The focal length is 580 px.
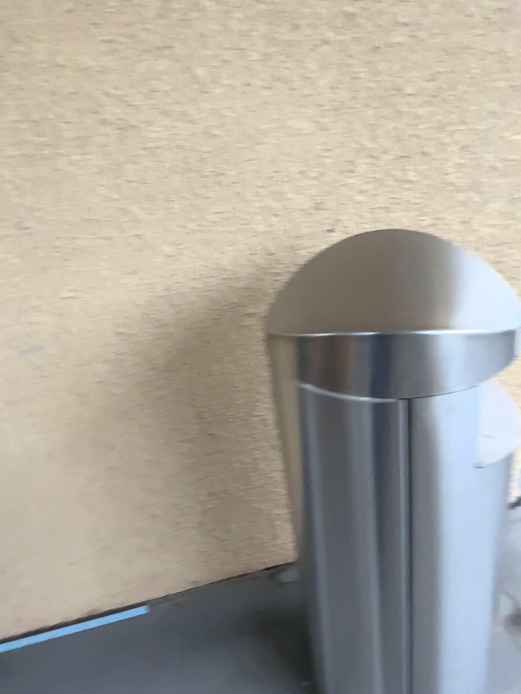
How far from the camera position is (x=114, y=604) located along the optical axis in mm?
1657

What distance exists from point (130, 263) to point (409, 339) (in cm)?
69

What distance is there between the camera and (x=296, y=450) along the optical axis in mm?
1269

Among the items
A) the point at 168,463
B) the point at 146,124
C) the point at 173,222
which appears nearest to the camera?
the point at 146,124

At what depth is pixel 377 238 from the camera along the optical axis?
3.31ft

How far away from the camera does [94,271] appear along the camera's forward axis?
121 cm

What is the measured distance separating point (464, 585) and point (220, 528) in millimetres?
801

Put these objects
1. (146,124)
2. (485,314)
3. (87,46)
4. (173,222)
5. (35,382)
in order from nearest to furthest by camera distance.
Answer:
(485,314), (87,46), (146,124), (173,222), (35,382)

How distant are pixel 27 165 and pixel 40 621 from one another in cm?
126

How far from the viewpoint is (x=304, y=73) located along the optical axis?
111 cm

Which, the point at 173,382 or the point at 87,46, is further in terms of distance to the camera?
the point at 173,382

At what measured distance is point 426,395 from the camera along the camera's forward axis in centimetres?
77

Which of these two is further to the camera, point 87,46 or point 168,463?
point 168,463

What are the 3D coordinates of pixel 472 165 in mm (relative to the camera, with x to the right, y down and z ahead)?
(467, -382, 1263)

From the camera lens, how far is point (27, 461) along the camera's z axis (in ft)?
4.56

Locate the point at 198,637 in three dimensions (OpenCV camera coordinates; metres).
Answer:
(-0.16, 0.80, 1.54)

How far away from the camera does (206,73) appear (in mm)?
1080

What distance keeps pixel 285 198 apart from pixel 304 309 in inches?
18.2

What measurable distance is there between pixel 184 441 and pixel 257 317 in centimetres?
38

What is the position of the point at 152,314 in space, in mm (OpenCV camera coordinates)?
(-239, -56, 1282)

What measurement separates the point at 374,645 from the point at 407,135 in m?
0.99

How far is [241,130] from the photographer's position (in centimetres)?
114

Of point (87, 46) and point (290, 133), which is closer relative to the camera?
point (87, 46)
